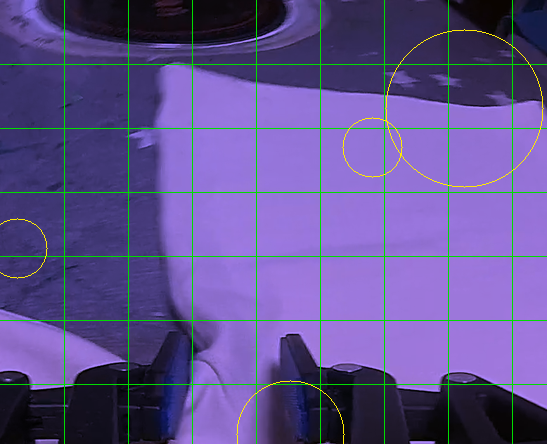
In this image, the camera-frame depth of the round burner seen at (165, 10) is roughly 43.3 centimetres.
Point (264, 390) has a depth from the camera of 16.8 centimetres.
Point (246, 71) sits 35.7 centimetres from the camera.
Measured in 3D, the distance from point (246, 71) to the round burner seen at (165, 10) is 13.6 centimetres.
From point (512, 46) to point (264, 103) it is 114.2 centimetres.
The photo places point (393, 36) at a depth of 45.5 centimetres.
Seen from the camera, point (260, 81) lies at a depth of 34.5 centimetres.
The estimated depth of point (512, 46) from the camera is 119.0 centimetres.
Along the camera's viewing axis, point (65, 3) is 42.2 centimetres out.
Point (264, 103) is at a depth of 31.0 centimetres.
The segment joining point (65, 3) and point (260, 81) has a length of 22.2 centimetres.
